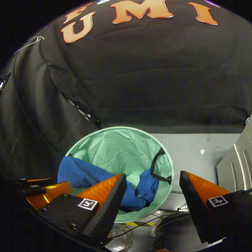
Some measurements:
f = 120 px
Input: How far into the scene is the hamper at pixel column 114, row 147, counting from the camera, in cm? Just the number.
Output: 50.7
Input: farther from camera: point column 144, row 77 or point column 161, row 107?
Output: point column 161, row 107
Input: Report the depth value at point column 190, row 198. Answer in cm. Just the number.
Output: 8.7
